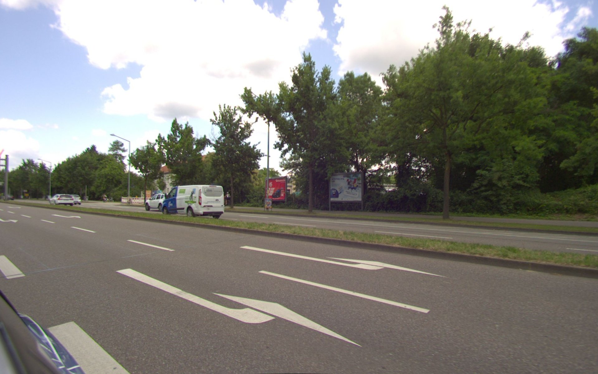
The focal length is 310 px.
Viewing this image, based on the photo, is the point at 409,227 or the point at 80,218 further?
the point at 80,218

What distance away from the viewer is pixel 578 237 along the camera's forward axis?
11.3 meters

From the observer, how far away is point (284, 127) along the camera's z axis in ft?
75.3

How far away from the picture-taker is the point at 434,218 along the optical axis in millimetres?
19084

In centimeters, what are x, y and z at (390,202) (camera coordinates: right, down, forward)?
(804, 132, 2609)

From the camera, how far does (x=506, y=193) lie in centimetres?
2082

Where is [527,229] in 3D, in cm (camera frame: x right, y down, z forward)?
(1080, 194, 1438)

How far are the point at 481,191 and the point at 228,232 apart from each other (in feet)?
76.2

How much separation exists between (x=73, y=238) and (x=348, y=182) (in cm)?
2355

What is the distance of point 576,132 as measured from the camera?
808 inches

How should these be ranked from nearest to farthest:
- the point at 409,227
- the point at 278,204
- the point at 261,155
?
the point at 409,227 < the point at 261,155 < the point at 278,204

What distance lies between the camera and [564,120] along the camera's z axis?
72.0 feet

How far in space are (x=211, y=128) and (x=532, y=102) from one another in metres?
24.6

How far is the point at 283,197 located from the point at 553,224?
24917mm

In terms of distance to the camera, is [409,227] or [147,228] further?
[409,227]

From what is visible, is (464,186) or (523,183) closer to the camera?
(523,183)

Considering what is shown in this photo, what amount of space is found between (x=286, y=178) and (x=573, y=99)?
2439 centimetres

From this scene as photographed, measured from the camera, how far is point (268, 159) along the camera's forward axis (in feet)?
91.9

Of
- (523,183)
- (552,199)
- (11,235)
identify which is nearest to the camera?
(11,235)

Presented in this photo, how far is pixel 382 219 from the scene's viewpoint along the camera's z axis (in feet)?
62.3

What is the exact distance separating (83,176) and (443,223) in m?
67.2

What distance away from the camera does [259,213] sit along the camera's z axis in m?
26.1

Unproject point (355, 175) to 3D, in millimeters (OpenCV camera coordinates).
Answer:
(5588, -982, 28450)
